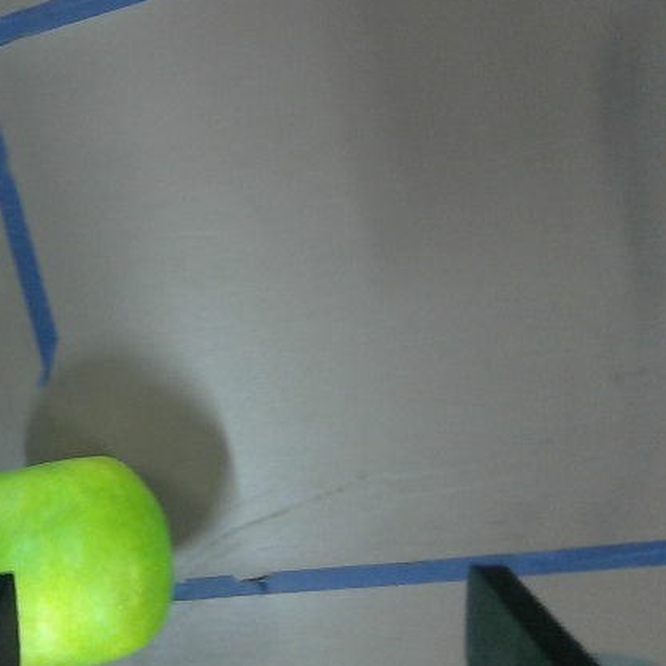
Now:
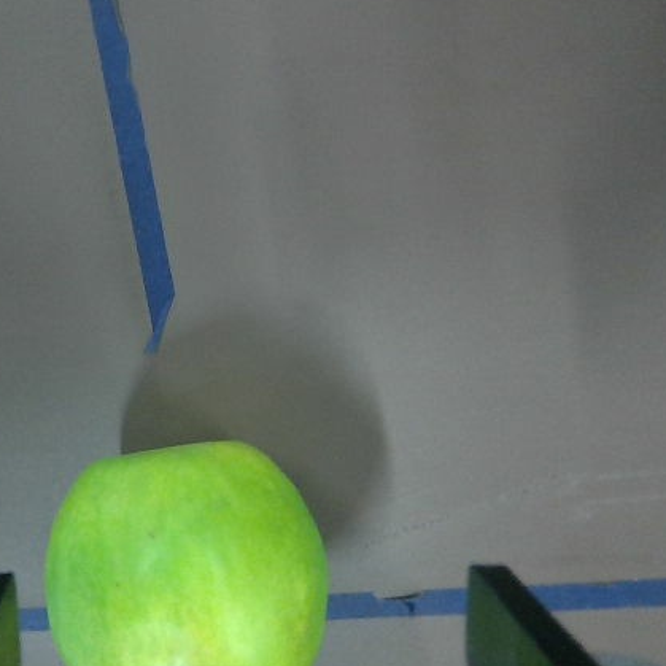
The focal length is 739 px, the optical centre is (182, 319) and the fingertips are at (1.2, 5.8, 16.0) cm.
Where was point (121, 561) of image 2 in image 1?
out of view
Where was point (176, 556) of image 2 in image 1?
[34, 548]
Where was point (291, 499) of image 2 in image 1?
[137, 501]
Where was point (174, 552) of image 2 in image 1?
[32, 545]
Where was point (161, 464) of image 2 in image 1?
[31, 478]
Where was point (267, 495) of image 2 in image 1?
[114, 499]
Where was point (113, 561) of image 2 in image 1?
out of view
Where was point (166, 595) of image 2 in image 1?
[25, 577]
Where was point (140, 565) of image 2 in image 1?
[8, 555]
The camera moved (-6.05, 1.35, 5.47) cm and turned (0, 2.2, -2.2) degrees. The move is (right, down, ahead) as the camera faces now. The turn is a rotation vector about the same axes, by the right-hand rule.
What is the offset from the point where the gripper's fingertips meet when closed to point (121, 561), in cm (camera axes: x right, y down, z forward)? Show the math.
Match in image 1: out of view, so can't triangulate
Depth: about 20.0 cm
Right of the camera = (x - centre x) * depth / focal length = (121 - 182) * 20.0 / 739 = -1.7 cm
Down from the camera = (y - centre y) * depth / focal length = (561 - 319) * 20.0 / 739 = 6.5 cm
From the fingertips = (right, down, depth) - fingertips = (-1.7, 6.5, 20.0) - (1.2, 5.8, 16.0) = (-2.9, 0.7, 4.0) cm
Between the fingers? no
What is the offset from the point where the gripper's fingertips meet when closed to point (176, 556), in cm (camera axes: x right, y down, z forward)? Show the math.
Match in image 1: (34, 548)
Lens distortion: small
Without the rotation = (34, 548) rotated by (0, -2.2, 2.2) degrees = (-5, 544)
Parallax in x = -5 - 176 = -181 px
Pixels from centre = -5 - 182 = -187 px
Depth = (focal length * move right - pixels from centre * move ahead) / parallax = (739 * (-6.05) - (-187) * 5.47) / (-181) = (-4470.95 - (-1022.89)) / (-181) = -3448.06 / (-181) = 19.1 cm
Right of the camera = (x - centre x) * depth / focal length = (176 - 182) * 19.1 / 739 = -0.2 cm
Down from the camera = (y - centre y) * depth / focal length = (556 - 319) * 19.1 / 739 = 6.1 cm
From the fingertips = (right, down, depth) - fingertips = (-0.2, 6.1, 19.1) - (1.2, 5.8, 16.0) = (-1.4, 0.3, 3.1) cm
Between the fingers? no
